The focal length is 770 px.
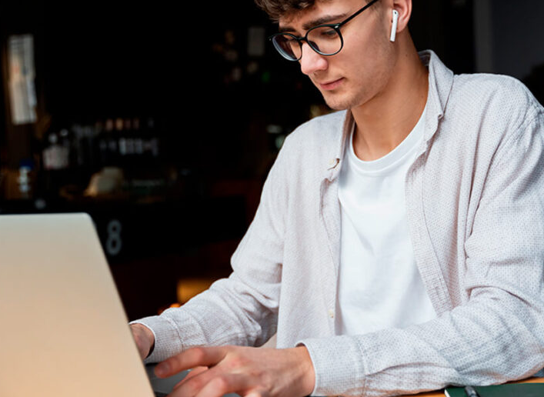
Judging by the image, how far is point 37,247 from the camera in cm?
80

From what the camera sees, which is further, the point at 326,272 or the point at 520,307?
the point at 326,272

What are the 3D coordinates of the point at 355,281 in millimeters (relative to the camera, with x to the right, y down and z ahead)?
(157, 156, 1458)

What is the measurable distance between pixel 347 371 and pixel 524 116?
1.95 ft

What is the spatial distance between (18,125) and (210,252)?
173 cm

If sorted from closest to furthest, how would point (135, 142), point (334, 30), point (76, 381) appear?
1. point (76, 381)
2. point (334, 30)
3. point (135, 142)

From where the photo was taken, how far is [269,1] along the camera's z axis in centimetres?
136

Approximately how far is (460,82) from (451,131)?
0.11 metres

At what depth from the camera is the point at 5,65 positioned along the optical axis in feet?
18.6

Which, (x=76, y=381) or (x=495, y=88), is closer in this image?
(x=76, y=381)

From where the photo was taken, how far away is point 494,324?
1.05 metres

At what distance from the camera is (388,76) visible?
1423 millimetres

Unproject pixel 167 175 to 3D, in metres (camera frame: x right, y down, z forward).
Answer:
(-0.88, -0.20, 6.47)

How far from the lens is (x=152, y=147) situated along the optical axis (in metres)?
6.37

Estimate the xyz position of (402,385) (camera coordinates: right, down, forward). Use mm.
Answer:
(164, 236, 981)

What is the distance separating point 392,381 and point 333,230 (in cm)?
52

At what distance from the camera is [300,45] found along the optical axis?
1356 mm

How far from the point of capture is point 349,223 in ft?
4.84

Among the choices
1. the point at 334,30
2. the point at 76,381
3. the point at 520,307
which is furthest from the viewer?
the point at 334,30

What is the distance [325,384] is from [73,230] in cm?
38

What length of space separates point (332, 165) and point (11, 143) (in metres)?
4.61

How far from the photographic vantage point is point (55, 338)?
848 mm

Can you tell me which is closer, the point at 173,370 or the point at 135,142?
the point at 173,370
